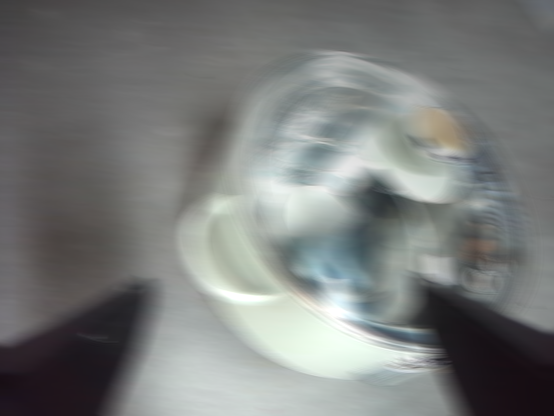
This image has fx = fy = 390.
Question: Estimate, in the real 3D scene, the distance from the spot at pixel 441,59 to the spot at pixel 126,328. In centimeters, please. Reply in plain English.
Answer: Straight-line distance, the spot at pixel 441,59 to the spot at pixel 126,328: 69.2cm.

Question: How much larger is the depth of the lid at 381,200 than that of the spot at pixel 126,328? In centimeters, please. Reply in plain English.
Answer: The camera's distance to the lid at 381,200 is greater than its distance to the spot at pixel 126,328 by 30.2cm.

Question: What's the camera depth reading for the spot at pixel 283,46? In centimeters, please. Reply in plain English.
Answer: The z-distance from the camera to the spot at pixel 283,46 is 53.6cm.

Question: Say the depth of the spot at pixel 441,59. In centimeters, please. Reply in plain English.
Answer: From the viewpoint of this photo, the spot at pixel 441,59 is 66.3cm away.

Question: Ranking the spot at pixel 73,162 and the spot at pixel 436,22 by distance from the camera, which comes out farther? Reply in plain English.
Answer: Of the spot at pixel 73,162 and the spot at pixel 436,22, the one farther from the camera is the spot at pixel 436,22.

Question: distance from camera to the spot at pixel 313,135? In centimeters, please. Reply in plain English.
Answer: The range from the camera to the spot at pixel 313,135 is 38.0cm.

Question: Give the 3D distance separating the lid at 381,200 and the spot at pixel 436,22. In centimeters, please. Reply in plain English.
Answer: The direct distance between the lid at 381,200 and the spot at pixel 436,22 works out to 48.1cm.

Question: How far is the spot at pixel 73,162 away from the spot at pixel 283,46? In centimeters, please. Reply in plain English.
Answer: The estimated distance from the spot at pixel 283,46 to the spot at pixel 73,162 is 31.5cm.

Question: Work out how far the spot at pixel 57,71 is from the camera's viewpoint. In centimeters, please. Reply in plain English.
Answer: The distance from the camera to the spot at pixel 57,71 is 39.7cm.

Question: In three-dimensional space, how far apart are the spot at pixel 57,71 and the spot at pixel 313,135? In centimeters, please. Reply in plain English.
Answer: The estimated distance from the spot at pixel 313,135 to the spot at pixel 57,71 is 26.5cm.

